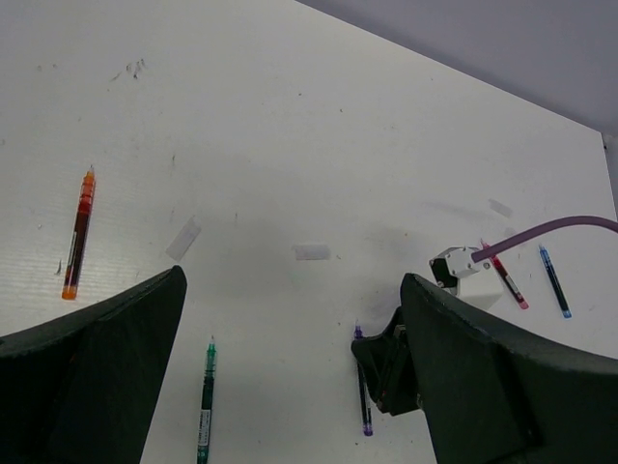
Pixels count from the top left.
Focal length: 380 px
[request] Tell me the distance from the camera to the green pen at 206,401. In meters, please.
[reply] 0.345
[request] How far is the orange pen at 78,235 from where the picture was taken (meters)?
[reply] 0.334
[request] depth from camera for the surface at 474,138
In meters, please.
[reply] 0.592
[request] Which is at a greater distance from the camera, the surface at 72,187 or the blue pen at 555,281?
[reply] blue pen at 555,281
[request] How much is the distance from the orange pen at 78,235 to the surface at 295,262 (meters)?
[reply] 0.211
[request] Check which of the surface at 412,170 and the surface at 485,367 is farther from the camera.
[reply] surface at 412,170
